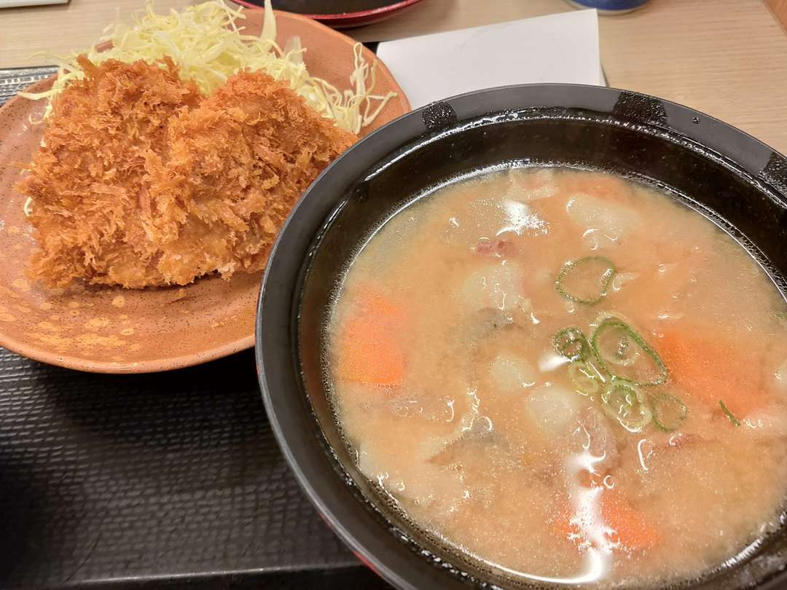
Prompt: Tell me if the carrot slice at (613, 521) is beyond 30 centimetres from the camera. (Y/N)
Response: N.

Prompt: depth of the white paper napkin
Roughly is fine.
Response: Around 34 centimetres.

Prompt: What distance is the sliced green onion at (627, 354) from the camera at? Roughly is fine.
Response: Around 20 centimetres.

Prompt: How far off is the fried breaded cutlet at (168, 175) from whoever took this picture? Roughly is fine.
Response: Around 25 centimetres.

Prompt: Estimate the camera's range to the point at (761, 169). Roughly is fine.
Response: Around 20 centimetres.

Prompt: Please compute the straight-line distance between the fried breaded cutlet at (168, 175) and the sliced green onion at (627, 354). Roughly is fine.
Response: Around 16 centimetres.

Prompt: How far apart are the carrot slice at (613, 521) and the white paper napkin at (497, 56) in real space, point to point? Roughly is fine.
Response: Around 23 centimetres.

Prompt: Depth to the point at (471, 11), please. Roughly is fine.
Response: Around 38 centimetres.

